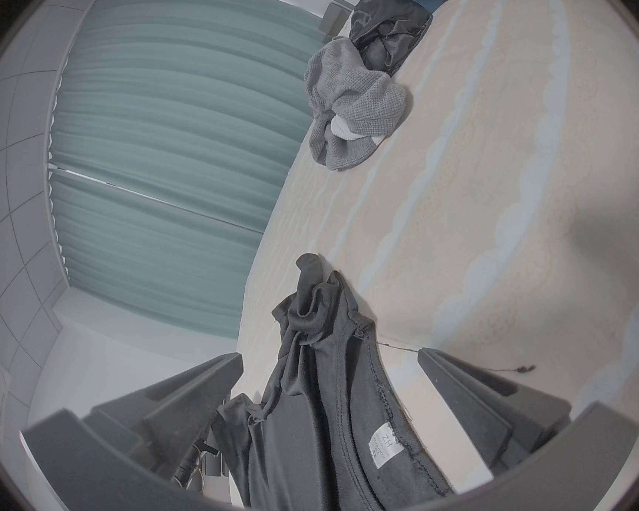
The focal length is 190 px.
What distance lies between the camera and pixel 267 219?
1.550 meters

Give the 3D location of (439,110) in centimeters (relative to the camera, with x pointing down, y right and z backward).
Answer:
(-12.7, 10.3, -12.5)

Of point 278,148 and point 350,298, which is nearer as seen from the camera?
point 350,298

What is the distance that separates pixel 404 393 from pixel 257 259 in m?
1.074

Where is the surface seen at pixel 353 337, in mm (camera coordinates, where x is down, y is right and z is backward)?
(64, 27, -141)

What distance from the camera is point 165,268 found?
1.603 metres

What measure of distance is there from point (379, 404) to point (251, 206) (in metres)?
1.561

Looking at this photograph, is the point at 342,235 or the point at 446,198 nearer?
the point at 446,198

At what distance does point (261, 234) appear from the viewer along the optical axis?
1609 millimetres

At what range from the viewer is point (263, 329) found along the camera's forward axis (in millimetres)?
461

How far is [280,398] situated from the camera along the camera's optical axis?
243mm

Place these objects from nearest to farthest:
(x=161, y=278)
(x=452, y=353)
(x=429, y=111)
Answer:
1. (x=452, y=353)
2. (x=429, y=111)
3. (x=161, y=278)

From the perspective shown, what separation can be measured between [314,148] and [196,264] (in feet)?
5.830

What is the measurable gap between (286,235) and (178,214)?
1399 millimetres

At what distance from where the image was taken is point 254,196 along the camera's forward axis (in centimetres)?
142.4

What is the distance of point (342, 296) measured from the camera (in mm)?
173

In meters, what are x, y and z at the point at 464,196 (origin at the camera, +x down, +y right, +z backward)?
(-0.036, 0.087, -0.095)

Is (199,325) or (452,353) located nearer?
(452,353)

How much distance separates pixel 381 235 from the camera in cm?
15.8

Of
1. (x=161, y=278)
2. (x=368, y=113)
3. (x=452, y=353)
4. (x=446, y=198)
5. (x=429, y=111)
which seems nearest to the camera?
(x=452, y=353)

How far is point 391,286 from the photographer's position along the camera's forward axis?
0.132 metres

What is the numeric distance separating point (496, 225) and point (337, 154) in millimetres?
226

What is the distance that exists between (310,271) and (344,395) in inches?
5.36
